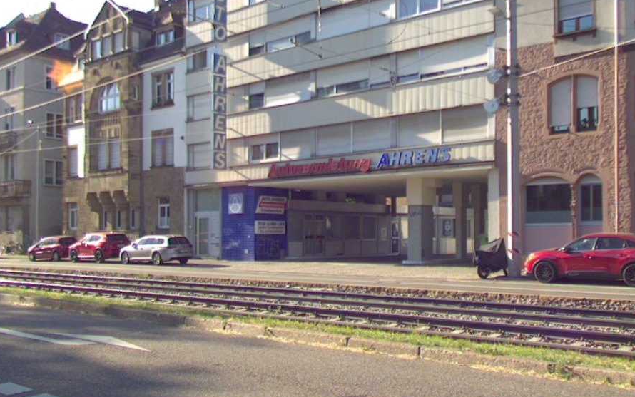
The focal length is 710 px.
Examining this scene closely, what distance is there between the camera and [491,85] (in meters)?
24.8

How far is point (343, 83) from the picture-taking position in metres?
33.9

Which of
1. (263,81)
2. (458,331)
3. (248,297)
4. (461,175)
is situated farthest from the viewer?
(263,81)

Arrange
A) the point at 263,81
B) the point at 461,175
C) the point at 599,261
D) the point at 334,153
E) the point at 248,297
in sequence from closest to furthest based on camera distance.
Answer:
1. the point at 248,297
2. the point at 599,261
3. the point at 461,175
4. the point at 334,153
5. the point at 263,81

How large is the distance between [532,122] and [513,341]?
1948 cm

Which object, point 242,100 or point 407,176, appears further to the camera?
point 242,100

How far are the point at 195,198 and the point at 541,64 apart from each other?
21.5 metres

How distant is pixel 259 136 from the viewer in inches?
1462

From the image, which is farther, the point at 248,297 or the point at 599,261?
the point at 599,261

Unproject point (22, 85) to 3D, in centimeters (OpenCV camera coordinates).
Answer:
(-2296, -856, 5533)

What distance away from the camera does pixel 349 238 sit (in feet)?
144

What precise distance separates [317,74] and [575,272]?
1747 cm

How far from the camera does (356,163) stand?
32521mm

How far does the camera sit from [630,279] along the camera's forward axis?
809 inches

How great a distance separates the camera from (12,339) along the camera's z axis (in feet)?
30.6

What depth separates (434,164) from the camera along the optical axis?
30067 millimetres

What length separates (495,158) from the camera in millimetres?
28238

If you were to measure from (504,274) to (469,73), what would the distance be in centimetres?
826

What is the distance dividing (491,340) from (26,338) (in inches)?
244

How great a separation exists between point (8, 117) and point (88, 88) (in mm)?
13750

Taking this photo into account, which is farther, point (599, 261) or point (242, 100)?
point (242, 100)

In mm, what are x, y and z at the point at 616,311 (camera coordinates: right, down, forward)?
(5722, 2112, 13660)

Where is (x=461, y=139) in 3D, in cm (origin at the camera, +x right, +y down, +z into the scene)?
(591, -237, 2950)
